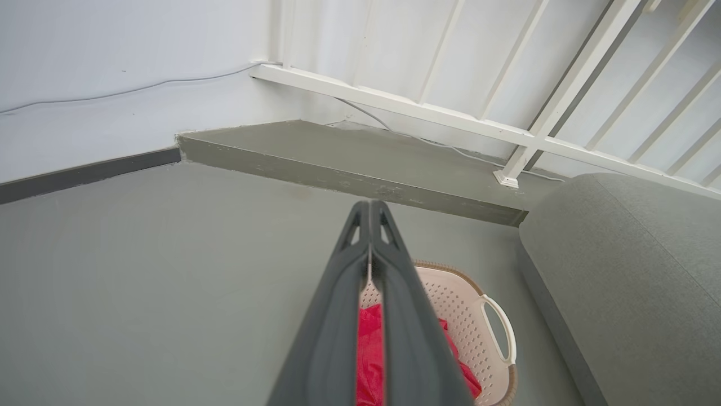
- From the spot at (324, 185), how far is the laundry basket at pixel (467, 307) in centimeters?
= 47.1
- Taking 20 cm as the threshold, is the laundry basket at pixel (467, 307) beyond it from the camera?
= yes
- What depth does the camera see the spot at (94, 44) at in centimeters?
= 47.5
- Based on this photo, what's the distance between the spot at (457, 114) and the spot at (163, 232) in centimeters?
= 79.2
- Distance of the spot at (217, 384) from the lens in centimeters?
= 39.7
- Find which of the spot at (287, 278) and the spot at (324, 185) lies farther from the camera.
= spot at (324, 185)
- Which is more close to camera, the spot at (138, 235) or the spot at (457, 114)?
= spot at (138, 235)
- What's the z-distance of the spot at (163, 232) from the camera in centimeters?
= 56.1
